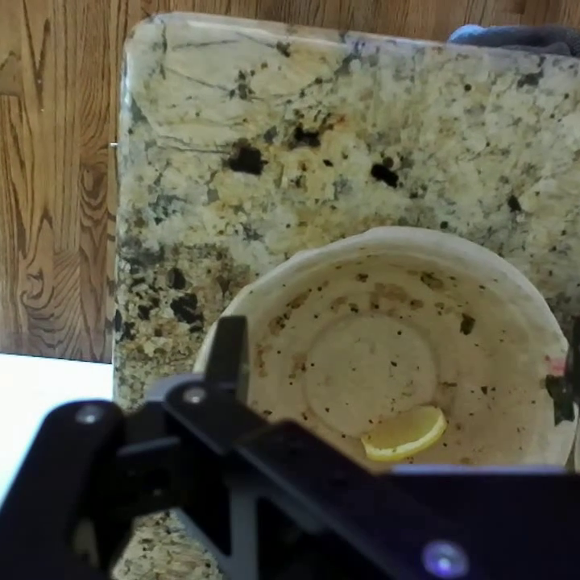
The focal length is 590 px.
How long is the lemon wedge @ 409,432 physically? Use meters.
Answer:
0.052 m
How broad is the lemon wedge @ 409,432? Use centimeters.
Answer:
2.5 cm
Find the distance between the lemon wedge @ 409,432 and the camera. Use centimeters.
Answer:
36.3 cm
